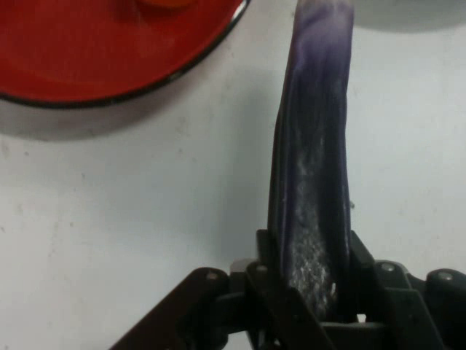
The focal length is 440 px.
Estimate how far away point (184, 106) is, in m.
0.295
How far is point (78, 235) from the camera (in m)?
0.283
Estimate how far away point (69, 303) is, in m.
0.277
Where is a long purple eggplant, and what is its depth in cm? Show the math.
Position in the image: (309, 200)
Opposite edges: (272, 159), (345, 160)
Apparent size = sqrt((345 - 272)^2 + (160 - 159)^2) = 73 px
Real size: about 2.8 cm
Distance = focal length * real size / apparent size = 440 * 2.8 / 73 = 16.9 cm
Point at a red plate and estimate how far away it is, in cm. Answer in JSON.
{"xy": [76, 52], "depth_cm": 30.0}
